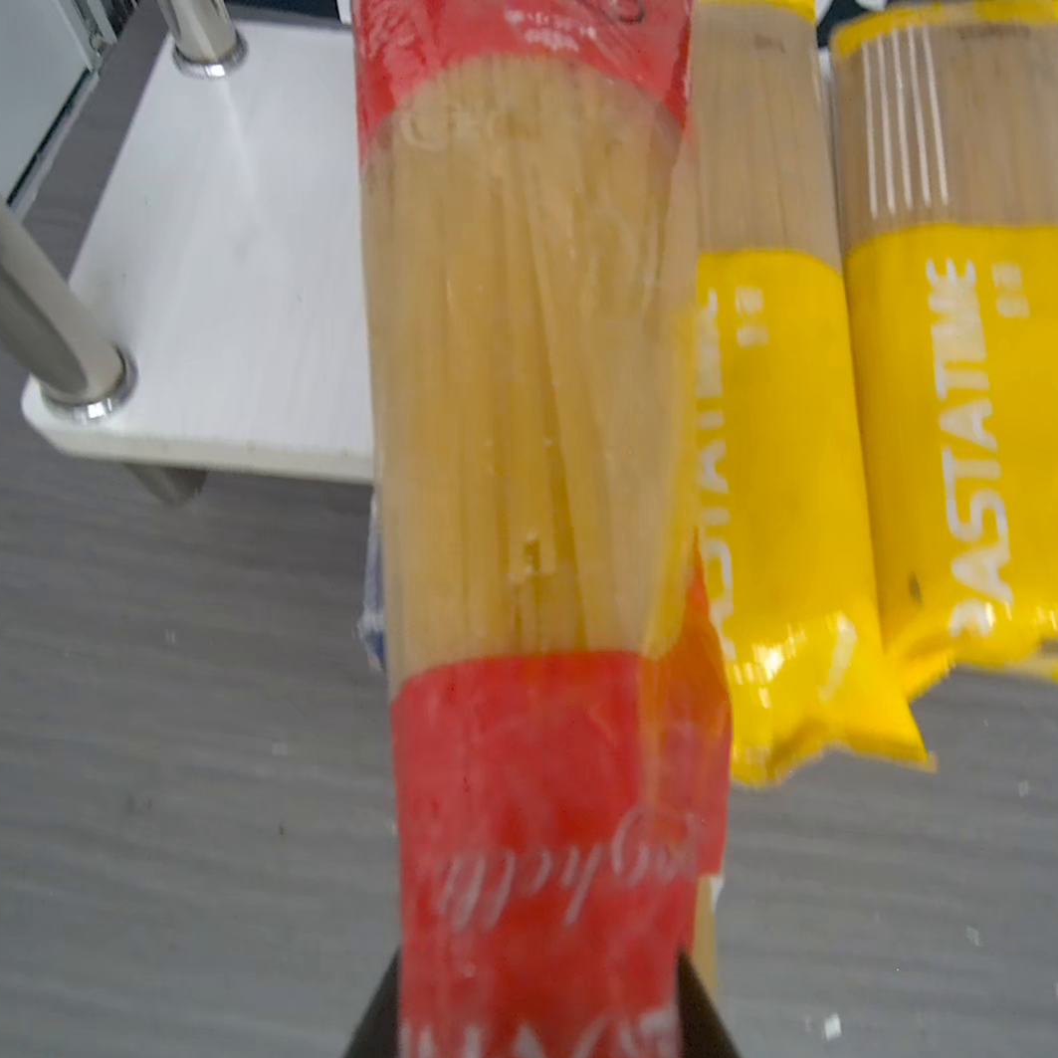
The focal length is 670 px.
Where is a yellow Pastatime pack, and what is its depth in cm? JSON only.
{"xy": [779, 441], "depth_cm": 19.3}
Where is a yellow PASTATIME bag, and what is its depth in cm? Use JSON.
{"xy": [1018, 569], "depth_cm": 18.4}
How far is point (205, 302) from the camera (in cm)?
24.1
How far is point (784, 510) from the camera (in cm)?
18.6
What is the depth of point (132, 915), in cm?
22.9
